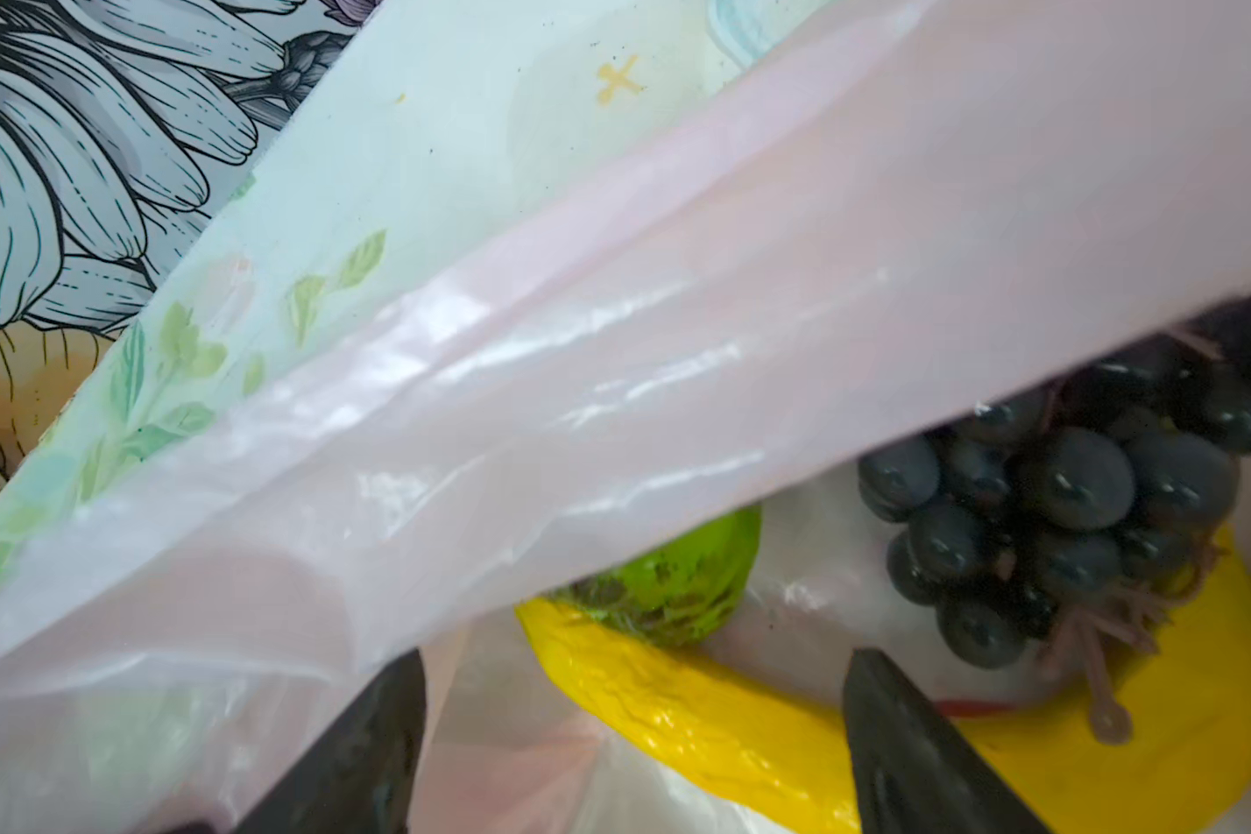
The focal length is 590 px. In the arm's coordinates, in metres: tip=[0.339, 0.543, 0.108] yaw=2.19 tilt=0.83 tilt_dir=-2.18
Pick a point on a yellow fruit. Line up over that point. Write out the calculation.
Yellow fruit: at (749, 741)
Spot straight below the gripper: (717, 629)
Error right in the image ≈ 0.010 m
Error up in the image ≈ -0.021 m
Image right, in the arm's axes = (cos(yaw), sin(yaw)) = (cos(2.19), sin(2.19)) = (-0.580, 0.814)
Image up, in the arm's axes = (-sin(yaw), cos(yaw)) = (-0.814, -0.580)
Move = error right · image right + error up · image up = 0.010 · (-0.580, 0.814) + (-0.021) · (-0.814, -0.580) = (0.011, 0.020) m
Target = tip + move = (0.339, 0.543) + (0.011, 0.020) = (0.350, 0.563) m
Length of the move = √(0.011² + 0.020²) = 0.023 m
Lined up before the move (within 0.02 m)? 0.023 ≥ 0.02, so no
